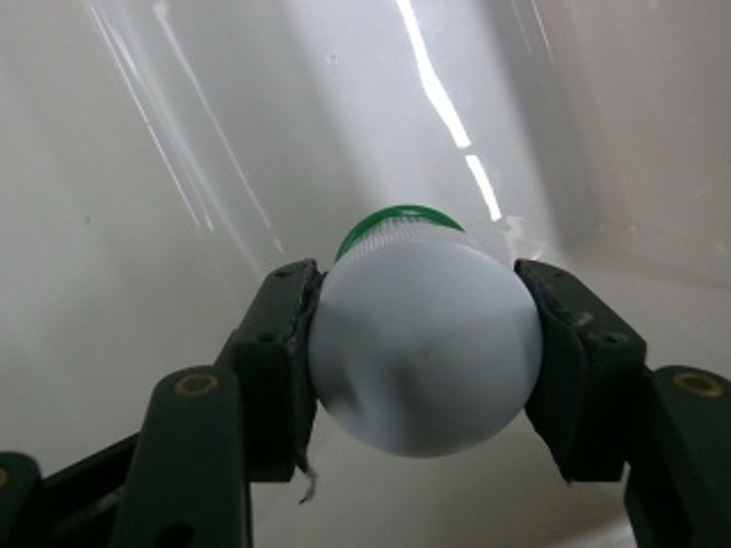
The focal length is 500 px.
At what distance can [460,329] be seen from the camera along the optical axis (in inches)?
3.23

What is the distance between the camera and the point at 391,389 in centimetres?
8.4

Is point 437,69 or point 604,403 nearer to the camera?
point 604,403

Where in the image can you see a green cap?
(410, 213)

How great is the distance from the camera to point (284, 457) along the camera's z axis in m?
0.077

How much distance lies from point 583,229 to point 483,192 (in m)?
0.043

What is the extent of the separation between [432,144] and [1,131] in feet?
0.441

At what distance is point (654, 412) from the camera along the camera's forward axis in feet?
0.214

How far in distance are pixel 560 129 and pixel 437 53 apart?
5.5 centimetres

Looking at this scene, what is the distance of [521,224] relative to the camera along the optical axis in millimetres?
195

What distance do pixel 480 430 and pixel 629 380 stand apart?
2.6cm

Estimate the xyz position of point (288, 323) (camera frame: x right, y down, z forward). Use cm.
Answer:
(-1.2, 0.8, 7.8)

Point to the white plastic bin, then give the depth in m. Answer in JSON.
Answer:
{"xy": [122, 172], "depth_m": 0.173}

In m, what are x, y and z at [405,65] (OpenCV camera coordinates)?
(0.015, -0.078, 0.184)

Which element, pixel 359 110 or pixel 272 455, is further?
pixel 359 110

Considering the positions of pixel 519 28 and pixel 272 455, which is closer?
pixel 272 455

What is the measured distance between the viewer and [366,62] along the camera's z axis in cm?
18.4

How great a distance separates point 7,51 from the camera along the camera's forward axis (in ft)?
0.457

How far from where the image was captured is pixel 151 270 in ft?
0.566
